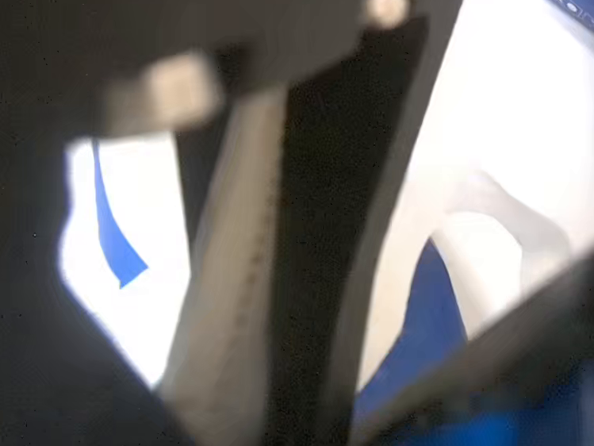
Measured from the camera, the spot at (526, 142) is 29.6 centimeters away.
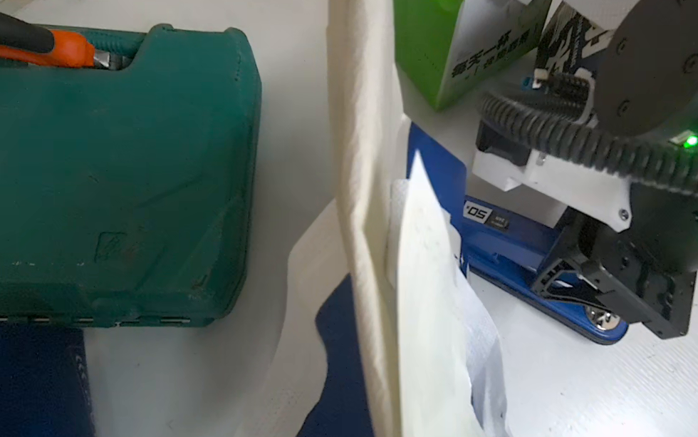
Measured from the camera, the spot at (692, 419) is 32.2 centimeters away.
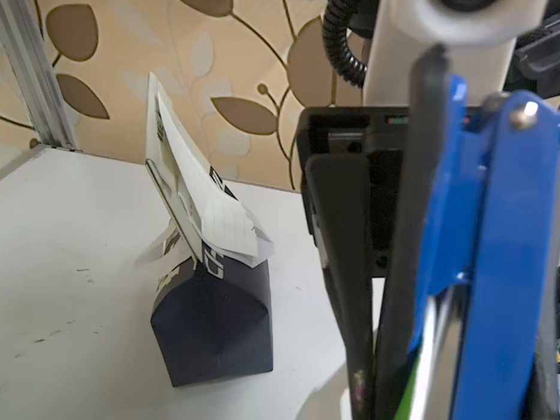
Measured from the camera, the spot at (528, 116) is 8.2 centimeters away.
